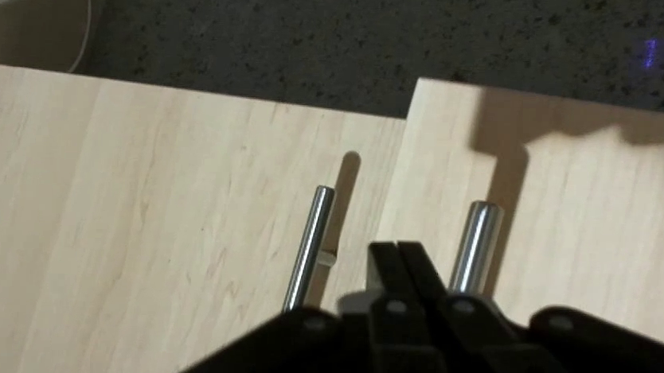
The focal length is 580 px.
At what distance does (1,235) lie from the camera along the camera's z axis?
0.46m

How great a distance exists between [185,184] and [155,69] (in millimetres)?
561

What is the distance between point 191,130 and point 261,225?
93 mm

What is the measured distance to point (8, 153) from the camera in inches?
18.81

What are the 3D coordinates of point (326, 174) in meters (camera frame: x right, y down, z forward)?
(-0.004, -0.007, 0.349)

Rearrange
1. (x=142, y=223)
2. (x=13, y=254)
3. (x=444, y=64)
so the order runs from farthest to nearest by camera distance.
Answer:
(x=444, y=64)
(x=13, y=254)
(x=142, y=223)

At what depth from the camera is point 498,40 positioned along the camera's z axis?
66.1cm

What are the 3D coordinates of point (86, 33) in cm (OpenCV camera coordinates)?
(-39.0, -24.3, 91.4)

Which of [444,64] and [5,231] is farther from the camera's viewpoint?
[444,64]

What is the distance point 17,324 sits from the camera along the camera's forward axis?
0.42m

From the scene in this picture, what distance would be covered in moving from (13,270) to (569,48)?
1.849ft

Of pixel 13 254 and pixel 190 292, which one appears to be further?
pixel 13 254

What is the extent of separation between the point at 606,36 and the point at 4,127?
0.57 m

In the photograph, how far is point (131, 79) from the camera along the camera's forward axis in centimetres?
89.6

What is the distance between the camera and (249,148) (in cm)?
37.3

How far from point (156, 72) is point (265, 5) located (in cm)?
20.2

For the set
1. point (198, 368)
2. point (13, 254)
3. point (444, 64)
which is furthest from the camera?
point (444, 64)

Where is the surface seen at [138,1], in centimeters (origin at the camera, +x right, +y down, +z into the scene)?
(-31.3, -29.9, 93.7)

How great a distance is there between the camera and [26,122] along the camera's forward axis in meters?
0.48

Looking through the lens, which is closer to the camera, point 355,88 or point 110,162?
point 110,162

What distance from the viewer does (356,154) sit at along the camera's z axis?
1.139ft

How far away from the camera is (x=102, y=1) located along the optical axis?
37.08 inches

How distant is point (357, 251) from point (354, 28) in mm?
479
